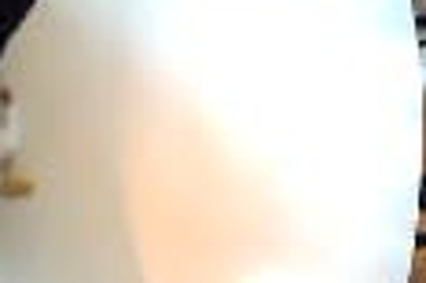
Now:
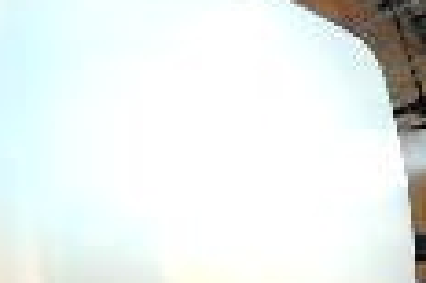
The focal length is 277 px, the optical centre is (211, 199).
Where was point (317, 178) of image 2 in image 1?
[315, 107]
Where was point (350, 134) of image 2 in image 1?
[370, 37]
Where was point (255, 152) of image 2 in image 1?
[196, 60]
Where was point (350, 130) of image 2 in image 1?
[370, 31]
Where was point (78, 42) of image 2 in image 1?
out of view
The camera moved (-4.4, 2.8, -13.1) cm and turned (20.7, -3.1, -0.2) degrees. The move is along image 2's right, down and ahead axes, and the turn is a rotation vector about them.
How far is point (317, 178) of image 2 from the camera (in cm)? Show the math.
Match in image 1: (315, 107)
Lens distortion: too large to triangulate
Depth by eye ≈ 31.6 cm
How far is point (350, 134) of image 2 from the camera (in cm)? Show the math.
Match in image 1: (370, 37)
Lens distortion: too large to triangulate
Depth by eye ≈ 36.5 cm
